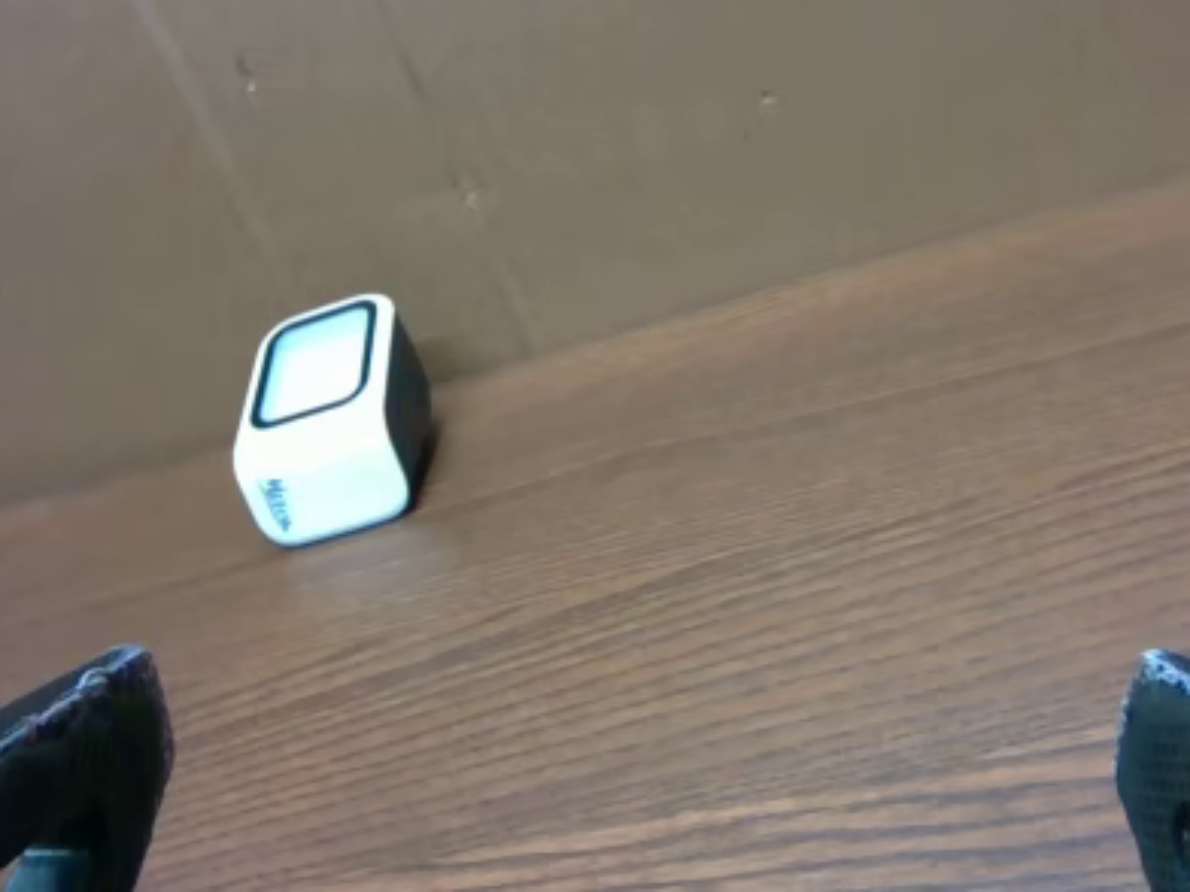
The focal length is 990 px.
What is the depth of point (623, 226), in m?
0.623
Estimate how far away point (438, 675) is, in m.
0.402
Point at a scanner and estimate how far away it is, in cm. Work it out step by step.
Pixel: (329, 420)
Endpoints: (236, 449), (428, 391)
Span in the image = √((428 − 236)² + (449 − 391)²) = 201 px
Real span ≈ 11.0 cm
Depth = focal length × real span / span in the image = 990 × 11.0 / 201 = 54.2 cm
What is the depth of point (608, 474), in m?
0.498
